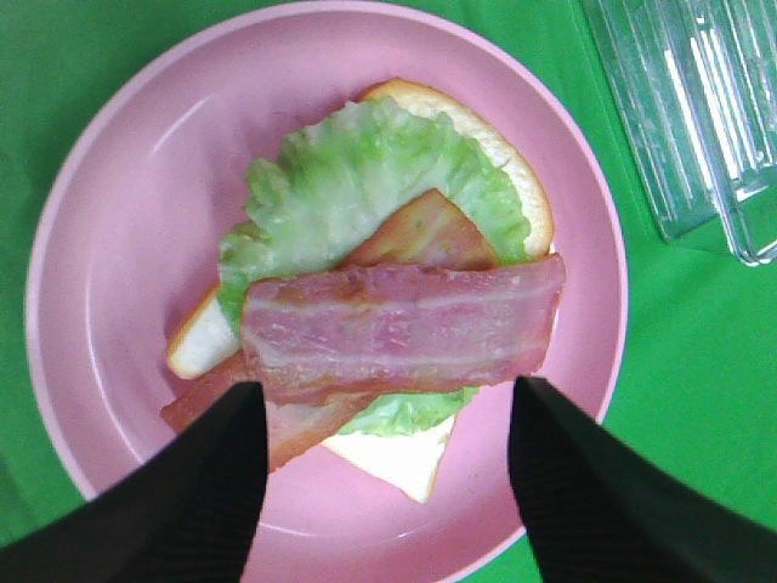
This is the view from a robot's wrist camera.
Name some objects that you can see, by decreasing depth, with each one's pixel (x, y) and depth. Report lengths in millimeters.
1. clear plastic container: [693, 83]; 281 mm
2. white bread slice: [410, 464]; 222 mm
3. green lettuce leaf: [406, 413]; 215 mm
4. bacon slice: [429, 230]; 208 mm
5. bacon slice: [293, 430]; 201 mm
6. green lettuce leaf: [332, 182]; 200 mm
7. pink plate: [131, 224]; 197 mm
8. bacon slice: [308, 339]; 195 mm

